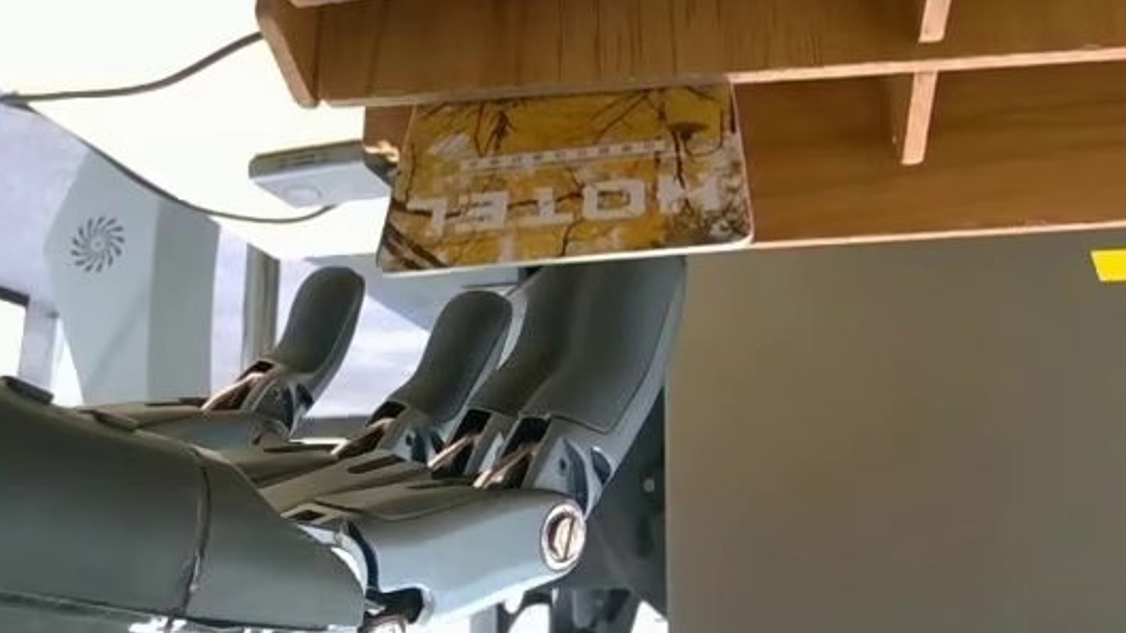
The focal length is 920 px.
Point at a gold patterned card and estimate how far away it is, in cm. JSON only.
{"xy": [585, 177], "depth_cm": 14.0}
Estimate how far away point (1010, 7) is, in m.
0.14
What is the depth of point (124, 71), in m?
0.41
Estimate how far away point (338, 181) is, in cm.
49.6
